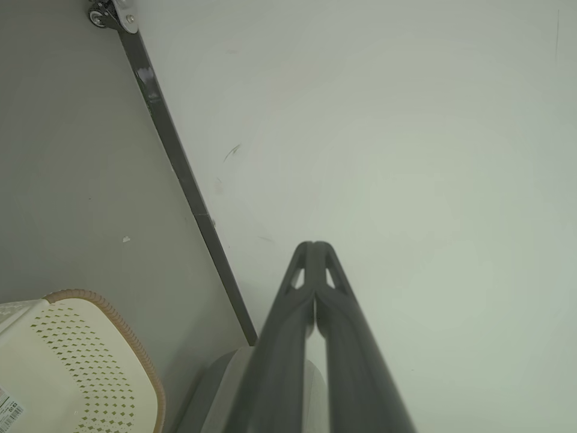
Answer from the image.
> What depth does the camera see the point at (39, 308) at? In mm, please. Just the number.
328
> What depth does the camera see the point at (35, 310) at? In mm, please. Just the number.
325
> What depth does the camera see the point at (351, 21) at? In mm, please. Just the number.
534
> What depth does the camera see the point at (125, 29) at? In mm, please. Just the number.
578
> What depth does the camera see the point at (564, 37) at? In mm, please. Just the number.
458
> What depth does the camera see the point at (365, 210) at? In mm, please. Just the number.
729
